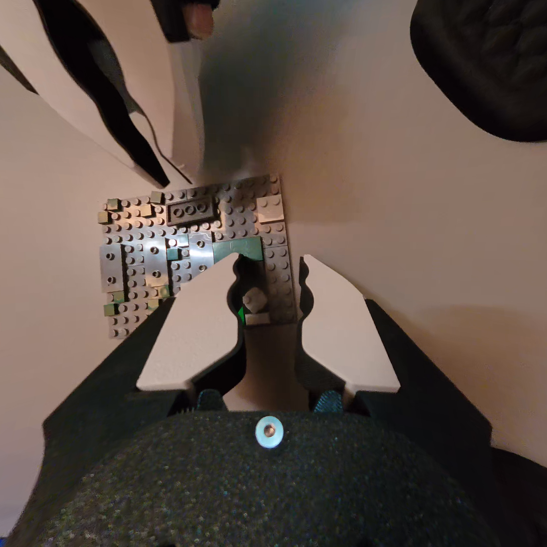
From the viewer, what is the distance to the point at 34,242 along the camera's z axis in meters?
0.175

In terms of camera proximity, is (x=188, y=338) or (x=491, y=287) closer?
(x=188, y=338)

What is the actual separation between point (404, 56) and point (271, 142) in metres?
0.098

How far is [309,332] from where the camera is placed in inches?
3.07

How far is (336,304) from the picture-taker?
0.297 ft

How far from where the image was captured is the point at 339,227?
14.6 cm

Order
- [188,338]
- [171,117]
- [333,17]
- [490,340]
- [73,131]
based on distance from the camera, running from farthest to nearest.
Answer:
[73,131], [333,17], [490,340], [171,117], [188,338]

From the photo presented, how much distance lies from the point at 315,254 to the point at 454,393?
0.099 meters

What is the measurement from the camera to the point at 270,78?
0.157 metres

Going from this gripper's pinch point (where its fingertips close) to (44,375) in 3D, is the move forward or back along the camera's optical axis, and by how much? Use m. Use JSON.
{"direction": "forward", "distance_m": 0.025}

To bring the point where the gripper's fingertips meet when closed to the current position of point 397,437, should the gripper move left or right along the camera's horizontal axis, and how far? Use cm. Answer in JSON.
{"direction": "right", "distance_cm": 2.7}

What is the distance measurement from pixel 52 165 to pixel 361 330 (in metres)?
0.245

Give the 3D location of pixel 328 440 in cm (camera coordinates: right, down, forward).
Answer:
(1.1, 3.5, 4.8)

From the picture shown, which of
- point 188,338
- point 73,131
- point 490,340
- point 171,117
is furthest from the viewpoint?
point 73,131

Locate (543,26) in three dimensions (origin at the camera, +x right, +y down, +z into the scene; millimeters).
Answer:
(139, -127, 118)

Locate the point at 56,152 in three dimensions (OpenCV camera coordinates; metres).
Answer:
(-0.167, -0.093, 0.176)

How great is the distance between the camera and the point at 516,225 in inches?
5.20

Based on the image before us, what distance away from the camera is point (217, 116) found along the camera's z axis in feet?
0.527

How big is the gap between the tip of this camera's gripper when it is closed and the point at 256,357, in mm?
65

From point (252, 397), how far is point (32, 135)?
0.850 ft

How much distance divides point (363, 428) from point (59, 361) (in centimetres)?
21.3

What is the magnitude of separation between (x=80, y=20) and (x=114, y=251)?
0.115 m

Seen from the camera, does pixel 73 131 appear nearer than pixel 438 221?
No

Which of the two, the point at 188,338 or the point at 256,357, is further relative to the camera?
the point at 256,357

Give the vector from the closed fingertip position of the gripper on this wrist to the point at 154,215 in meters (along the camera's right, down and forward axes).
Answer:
(-0.083, -0.032, 0.018)

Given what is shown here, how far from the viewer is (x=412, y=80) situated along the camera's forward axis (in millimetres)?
144

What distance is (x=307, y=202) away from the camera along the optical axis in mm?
150
